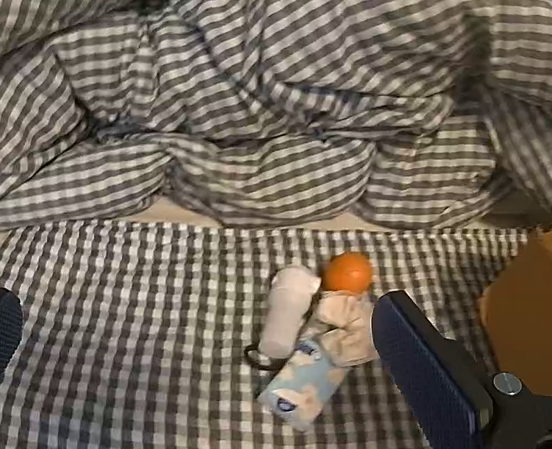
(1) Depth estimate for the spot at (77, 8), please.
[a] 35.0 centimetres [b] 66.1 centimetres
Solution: [a] 35.0 centimetres
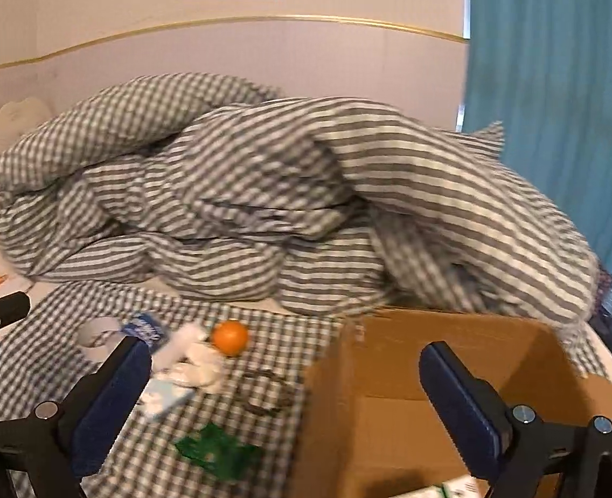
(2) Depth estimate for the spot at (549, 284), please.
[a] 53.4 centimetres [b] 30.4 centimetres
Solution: [b] 30.4 centimetres
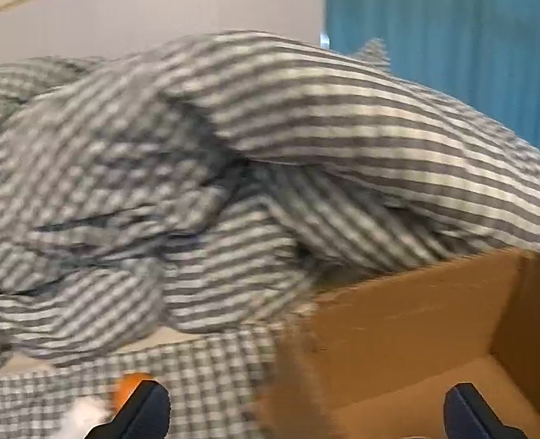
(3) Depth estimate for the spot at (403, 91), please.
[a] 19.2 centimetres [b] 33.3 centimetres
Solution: [b] 33.3 centimetres
